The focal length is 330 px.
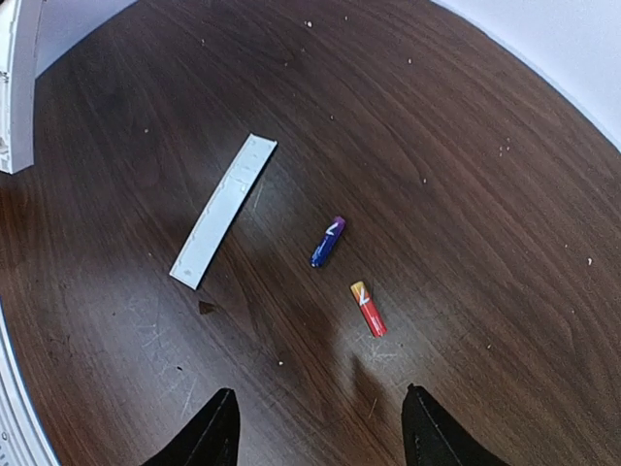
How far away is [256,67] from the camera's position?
1.112ft

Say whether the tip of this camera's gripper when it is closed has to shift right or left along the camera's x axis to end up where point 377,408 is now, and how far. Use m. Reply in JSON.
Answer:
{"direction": "right", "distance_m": 0.045}

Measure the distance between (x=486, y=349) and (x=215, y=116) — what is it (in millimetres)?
331

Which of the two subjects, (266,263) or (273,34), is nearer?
(266,263)

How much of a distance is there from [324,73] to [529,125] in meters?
0.228

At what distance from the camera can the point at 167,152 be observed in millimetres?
309

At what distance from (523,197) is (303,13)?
0.349m

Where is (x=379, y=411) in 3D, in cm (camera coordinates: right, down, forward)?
(4.8, 13.3, 21.6)

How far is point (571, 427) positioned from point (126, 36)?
0.748 meters

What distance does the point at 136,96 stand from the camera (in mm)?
347

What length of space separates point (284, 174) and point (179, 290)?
13.6 cm

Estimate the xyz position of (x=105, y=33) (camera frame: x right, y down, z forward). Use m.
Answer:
(-0.371, -0.348, 0.426)

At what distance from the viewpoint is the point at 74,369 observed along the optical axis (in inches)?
9.47

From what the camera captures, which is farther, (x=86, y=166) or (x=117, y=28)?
(x=117, y=28)

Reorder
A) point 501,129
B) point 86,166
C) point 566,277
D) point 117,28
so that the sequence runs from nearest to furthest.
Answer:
point 566,277 → point 501,129 → point 86,166 → point 117,28

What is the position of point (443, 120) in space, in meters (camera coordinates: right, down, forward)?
(0.126, -0.108, 0.294)

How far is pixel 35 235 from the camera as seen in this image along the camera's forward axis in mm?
296

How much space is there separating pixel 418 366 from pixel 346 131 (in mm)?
213

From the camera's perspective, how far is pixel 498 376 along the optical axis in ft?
0.701

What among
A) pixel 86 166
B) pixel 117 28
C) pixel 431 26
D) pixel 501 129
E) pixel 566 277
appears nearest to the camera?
pixel 566 277

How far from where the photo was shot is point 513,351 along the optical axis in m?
0.218

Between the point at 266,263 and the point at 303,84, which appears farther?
the point at 303,84

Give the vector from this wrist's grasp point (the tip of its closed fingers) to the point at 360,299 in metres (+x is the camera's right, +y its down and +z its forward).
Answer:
(0.031, -0.004, 0.145)

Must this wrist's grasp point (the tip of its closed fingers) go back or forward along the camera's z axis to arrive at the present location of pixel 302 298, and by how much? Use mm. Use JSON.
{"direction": "forward", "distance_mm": 157}

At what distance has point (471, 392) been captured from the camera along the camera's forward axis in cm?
21.2

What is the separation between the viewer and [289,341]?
0.239m

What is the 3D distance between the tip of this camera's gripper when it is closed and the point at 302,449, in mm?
161
